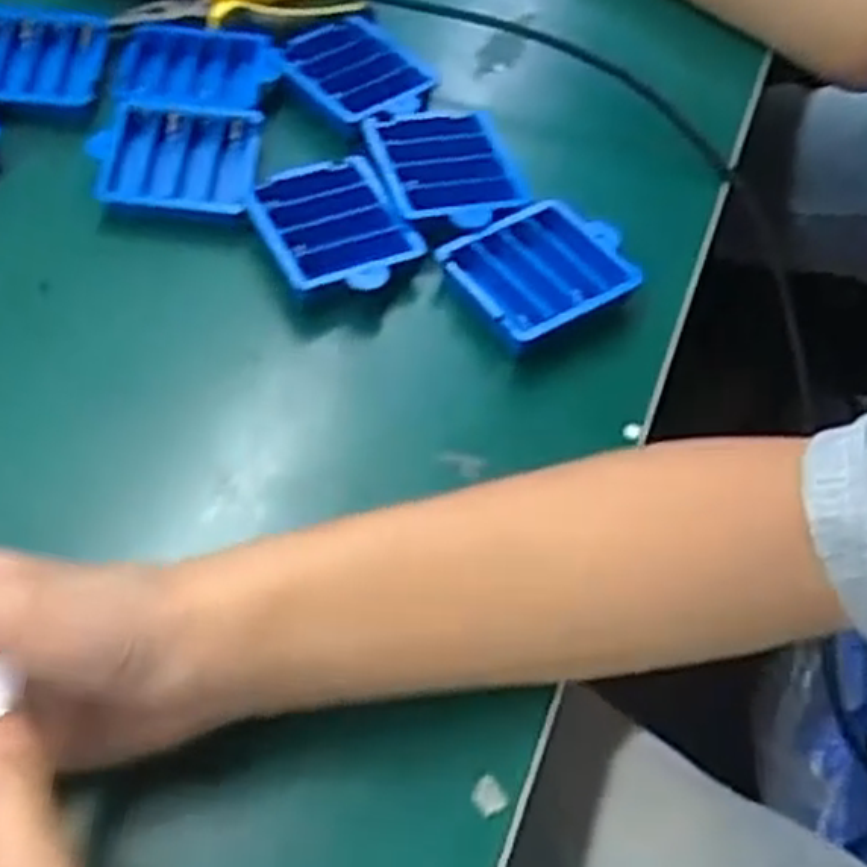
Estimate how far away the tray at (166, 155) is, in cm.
50.6
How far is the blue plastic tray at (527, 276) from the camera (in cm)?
47.3
